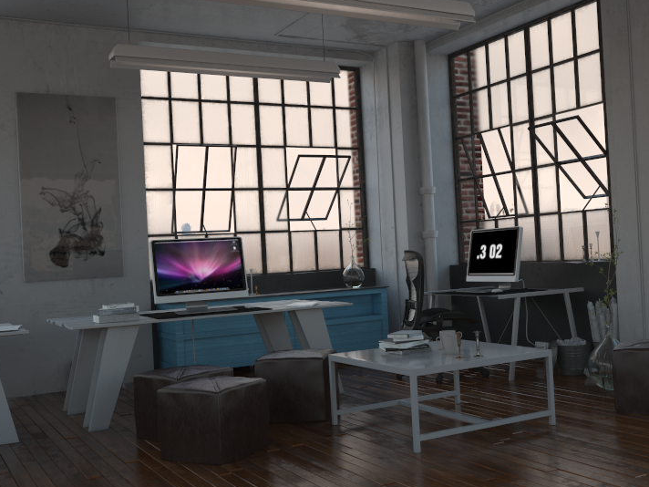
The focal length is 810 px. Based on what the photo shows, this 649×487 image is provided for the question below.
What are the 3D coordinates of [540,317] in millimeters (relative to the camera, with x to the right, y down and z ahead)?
(1984, 684, 7326)

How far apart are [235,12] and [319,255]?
281cm

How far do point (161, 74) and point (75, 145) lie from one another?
48.9 inches

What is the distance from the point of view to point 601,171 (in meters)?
6.96

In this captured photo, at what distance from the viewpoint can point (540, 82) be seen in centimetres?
743

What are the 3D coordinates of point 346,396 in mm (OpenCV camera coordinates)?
(172, 1157, 6136)

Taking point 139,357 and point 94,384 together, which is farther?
point 139,357

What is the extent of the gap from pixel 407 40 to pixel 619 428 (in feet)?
16.6

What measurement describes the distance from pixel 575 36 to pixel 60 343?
5287 mm

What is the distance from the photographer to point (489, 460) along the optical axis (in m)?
4.04

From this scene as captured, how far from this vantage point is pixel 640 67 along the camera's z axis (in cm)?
598

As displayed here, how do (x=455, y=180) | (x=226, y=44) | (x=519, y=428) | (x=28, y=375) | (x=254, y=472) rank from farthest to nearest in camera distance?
(x=455, y=180)
(x=226, y=44)
(x=28, y=375)
(x=519, y=428)
(x=254, y=472)

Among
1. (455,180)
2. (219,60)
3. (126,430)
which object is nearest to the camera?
(126,430)

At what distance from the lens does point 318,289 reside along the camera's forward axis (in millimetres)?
8431

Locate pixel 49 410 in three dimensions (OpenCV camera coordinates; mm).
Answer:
(-2083, 1271, 6315)

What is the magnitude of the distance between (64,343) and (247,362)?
5.31ft

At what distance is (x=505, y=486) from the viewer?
3.58m

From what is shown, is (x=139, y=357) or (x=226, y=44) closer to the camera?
(x=139, y=357)

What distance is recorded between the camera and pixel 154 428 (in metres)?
4.98

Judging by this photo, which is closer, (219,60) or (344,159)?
(219,60)

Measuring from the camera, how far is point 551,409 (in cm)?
471

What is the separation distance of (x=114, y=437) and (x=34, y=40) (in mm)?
3855

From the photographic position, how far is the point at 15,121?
719 cm
